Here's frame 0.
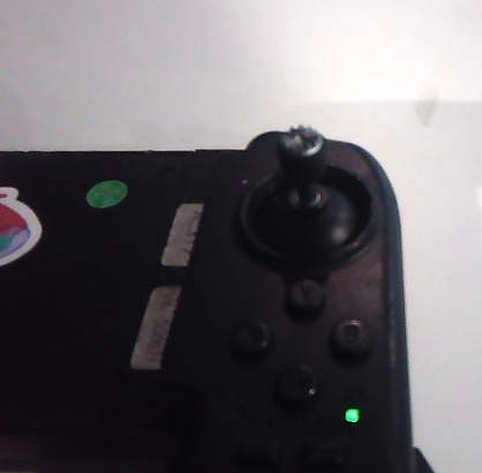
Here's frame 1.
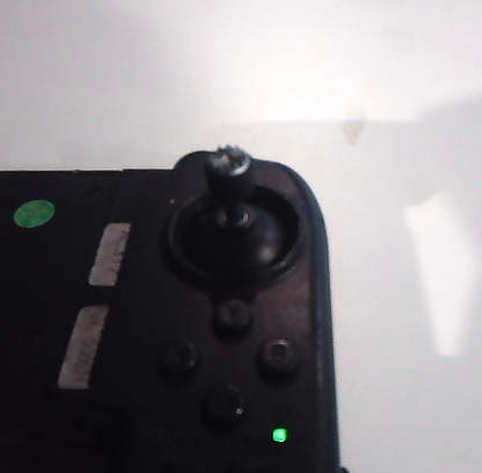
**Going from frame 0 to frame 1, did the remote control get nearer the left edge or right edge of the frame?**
Left edge.

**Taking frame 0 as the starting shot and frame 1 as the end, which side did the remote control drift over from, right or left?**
Right.

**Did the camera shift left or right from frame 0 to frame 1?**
Right.

